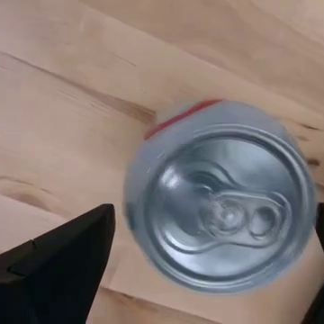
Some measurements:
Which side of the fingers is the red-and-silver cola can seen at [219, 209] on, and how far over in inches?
0.1 in left
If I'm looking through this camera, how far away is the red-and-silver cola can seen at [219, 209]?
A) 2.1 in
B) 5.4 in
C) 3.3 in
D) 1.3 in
C)
